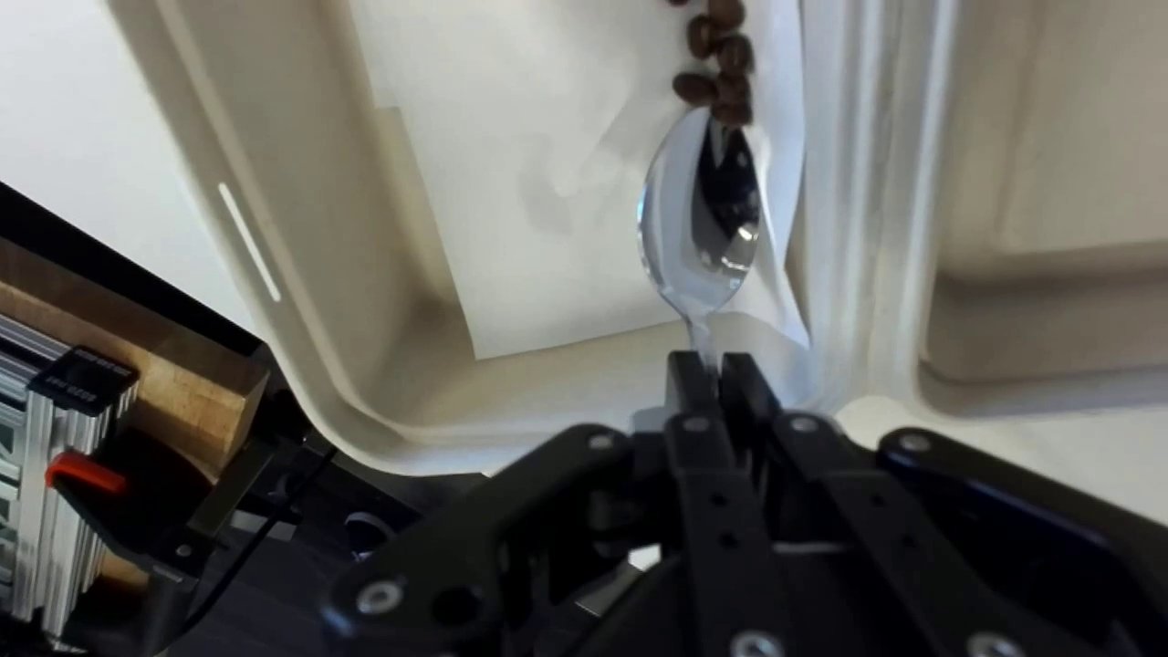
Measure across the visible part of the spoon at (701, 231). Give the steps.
Actual size ≈ 3.2 cm
Edges: (639, 218), (757, 244)
Size in pixels = √((757 − 639)² + (244 − 218)²) = 121 px
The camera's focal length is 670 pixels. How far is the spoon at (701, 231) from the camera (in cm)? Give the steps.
Distance from the camera = focal length × actual size / size in pixels = 670 × 3.2 / 121 = 17.7 cm
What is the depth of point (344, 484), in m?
1.635
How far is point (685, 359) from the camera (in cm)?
16.2
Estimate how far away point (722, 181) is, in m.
0.177
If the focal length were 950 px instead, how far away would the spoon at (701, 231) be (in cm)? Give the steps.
Distance from the camera = focal length × actual size / size in pixels = 950 × 3.2 / 121 = 25.1 cm
